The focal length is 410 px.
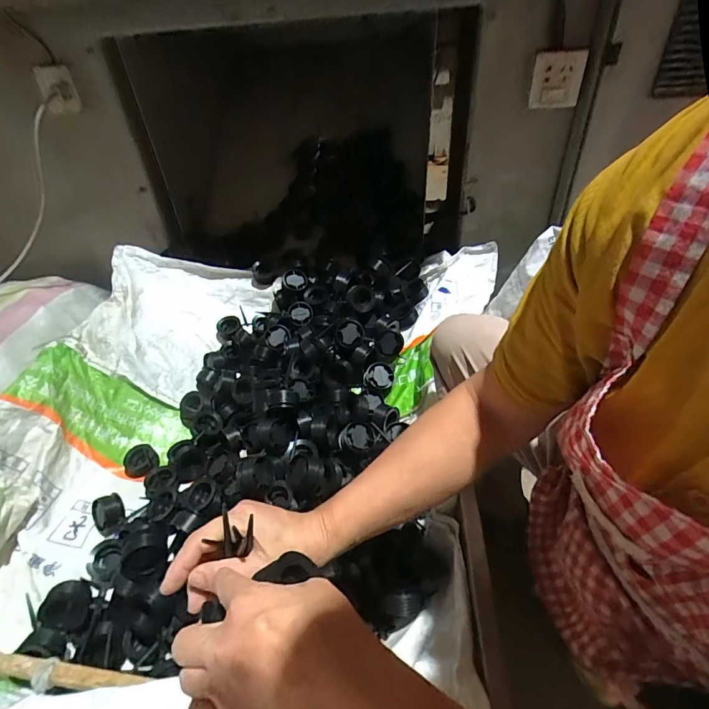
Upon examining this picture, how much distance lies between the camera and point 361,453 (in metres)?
0.705

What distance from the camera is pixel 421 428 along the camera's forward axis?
383mm

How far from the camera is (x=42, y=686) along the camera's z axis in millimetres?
463

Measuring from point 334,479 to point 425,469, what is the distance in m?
0.325

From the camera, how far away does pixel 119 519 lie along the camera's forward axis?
0.691 metres

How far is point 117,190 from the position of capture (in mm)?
1130

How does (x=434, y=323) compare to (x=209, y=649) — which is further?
(x=434, y=323)

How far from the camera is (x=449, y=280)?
86.9cm

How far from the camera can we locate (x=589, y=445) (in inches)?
9.42

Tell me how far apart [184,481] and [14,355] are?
481 millimetres

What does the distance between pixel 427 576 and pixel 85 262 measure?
4.640ft

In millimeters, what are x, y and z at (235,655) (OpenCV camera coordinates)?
(-63, 159, 217)

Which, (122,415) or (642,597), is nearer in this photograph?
(642,597)

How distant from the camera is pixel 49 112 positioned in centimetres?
94.8

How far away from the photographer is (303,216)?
951mm

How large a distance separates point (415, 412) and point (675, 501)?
0.543 meters

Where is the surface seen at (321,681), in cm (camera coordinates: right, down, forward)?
(-1.7, 16.3, 20.4)

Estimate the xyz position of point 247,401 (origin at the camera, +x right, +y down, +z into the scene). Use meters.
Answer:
(-0.226, 0.099, 0.860)

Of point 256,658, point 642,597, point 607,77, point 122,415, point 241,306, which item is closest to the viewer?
point 256,658

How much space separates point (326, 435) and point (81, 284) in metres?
0.853

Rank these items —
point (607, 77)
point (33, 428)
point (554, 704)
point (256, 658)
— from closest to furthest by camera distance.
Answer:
point (256, 658), point (554, 704), point (607, 77), point (33, 428)

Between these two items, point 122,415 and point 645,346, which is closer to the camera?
point 645,346

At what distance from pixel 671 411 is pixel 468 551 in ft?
1.206
